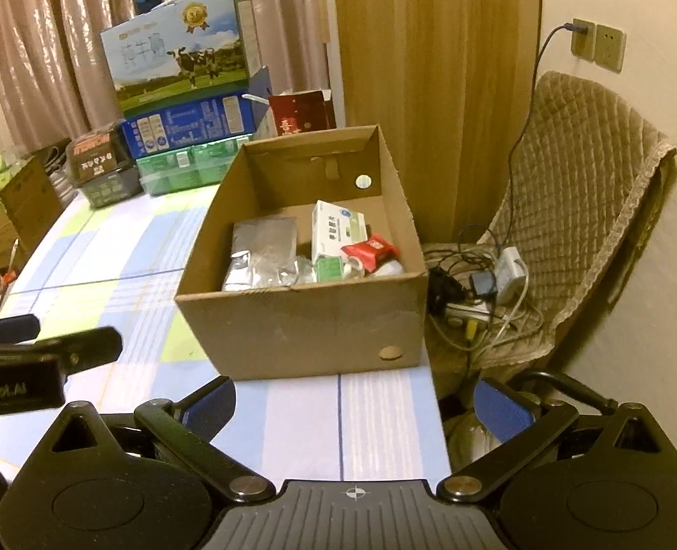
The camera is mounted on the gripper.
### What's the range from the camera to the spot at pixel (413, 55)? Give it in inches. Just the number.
28.1

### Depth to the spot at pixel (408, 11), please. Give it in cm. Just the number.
63.8

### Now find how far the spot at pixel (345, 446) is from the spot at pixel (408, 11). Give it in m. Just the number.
0.817

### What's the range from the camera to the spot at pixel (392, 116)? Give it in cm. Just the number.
81.6

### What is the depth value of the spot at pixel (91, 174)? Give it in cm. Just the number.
64.3

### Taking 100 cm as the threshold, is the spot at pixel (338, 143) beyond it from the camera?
nope

